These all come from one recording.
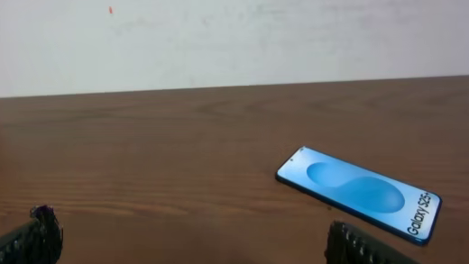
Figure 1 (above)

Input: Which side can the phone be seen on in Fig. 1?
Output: right
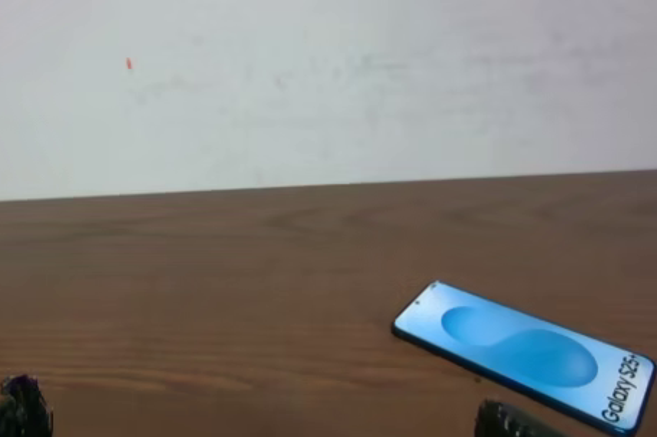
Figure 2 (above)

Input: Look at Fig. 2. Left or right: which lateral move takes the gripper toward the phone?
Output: right
